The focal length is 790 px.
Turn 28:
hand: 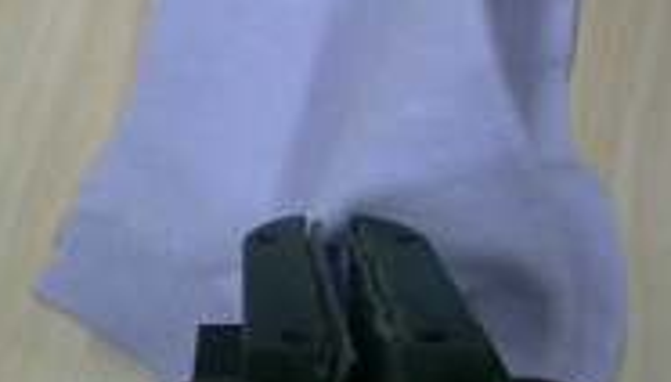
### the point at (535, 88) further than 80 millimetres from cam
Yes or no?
yes

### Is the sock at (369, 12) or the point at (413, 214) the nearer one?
point at (413, 214)

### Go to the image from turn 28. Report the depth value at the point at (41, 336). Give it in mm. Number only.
142

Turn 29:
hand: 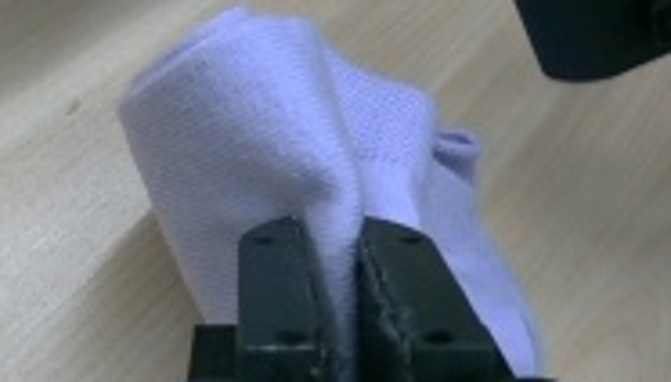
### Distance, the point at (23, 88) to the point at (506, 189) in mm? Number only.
117

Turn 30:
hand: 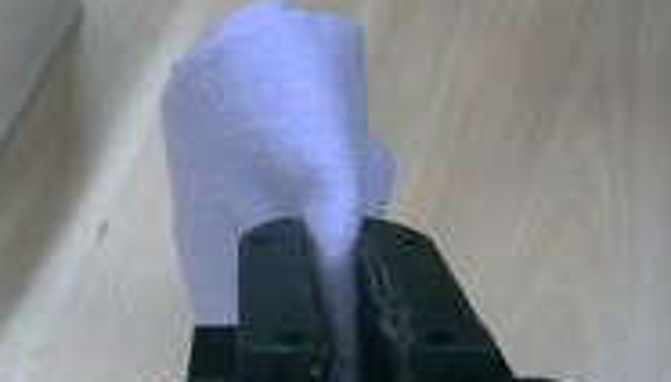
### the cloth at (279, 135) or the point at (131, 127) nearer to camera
cloth at (279, 135)

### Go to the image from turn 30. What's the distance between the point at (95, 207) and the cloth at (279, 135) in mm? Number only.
135

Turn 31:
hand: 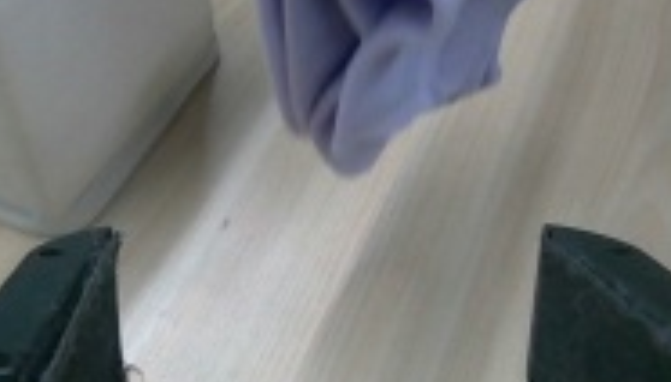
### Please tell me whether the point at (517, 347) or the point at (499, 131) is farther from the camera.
point at (499, 131)

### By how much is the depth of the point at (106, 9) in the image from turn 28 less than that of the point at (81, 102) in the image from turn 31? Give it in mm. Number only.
58

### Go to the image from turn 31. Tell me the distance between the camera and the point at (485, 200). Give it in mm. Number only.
271

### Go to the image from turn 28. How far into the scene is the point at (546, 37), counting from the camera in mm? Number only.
153

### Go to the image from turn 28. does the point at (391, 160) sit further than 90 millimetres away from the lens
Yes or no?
yes

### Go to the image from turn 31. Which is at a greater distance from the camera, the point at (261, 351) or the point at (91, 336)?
point at (261, 351)

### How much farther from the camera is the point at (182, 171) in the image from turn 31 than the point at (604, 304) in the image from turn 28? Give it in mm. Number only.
138

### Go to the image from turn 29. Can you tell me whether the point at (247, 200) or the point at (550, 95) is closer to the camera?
point at (247, 200)

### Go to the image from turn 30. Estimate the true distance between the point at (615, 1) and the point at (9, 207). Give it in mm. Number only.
210

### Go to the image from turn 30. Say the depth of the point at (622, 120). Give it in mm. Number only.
257

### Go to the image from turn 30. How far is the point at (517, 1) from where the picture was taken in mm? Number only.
274

